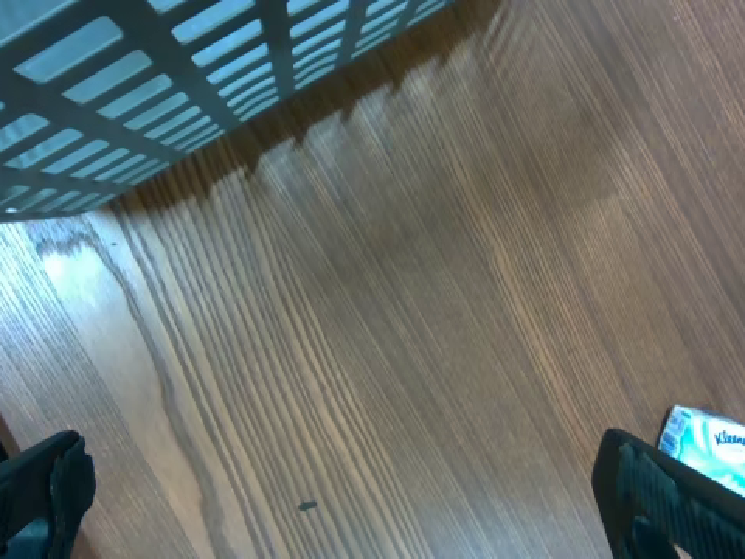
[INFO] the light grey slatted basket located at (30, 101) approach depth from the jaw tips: 74mm
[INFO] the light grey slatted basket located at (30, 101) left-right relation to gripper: Left
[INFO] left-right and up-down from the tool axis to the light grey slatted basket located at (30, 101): 86mm to the left / 56mm up
